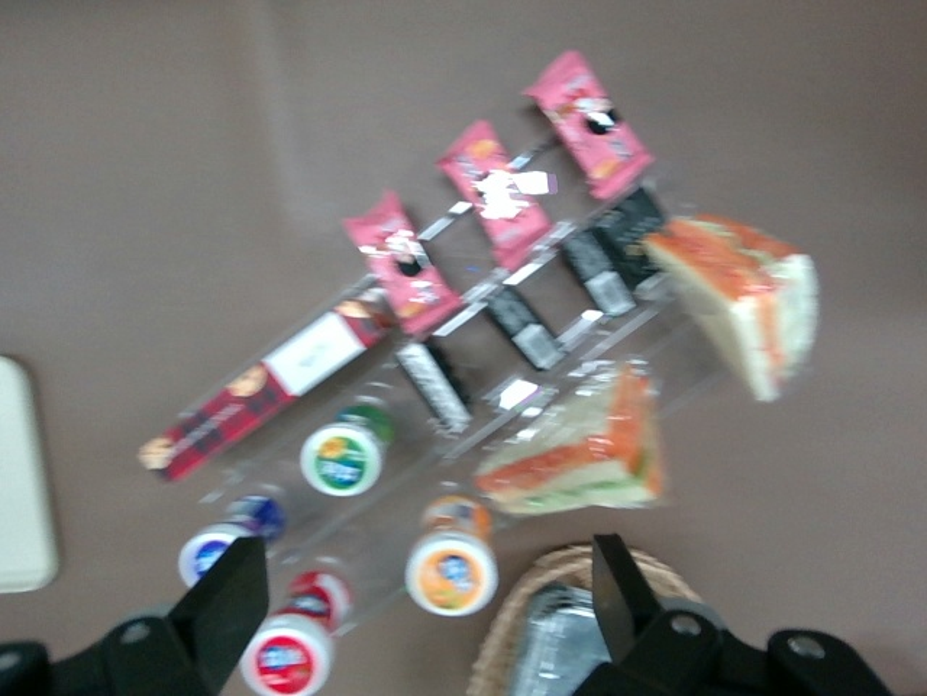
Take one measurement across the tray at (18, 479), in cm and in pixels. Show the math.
Real span: about 24.8 cm
Edge pixels: (30, 373), (30, 590)
Span in pixels = 590 - 373 = 217 px
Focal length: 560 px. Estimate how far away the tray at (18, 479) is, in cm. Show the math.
Depth = focal length * real span / span in pixels = 560 * 24.8 / 217 = 64.0 cm
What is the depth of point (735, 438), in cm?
58.3
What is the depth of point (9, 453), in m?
0.606
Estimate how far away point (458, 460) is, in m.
0.573
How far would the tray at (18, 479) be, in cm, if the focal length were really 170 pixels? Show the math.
Depth = focal length * real span / span in pixels = 170 * 24.8 / 217 = 19.4 cm
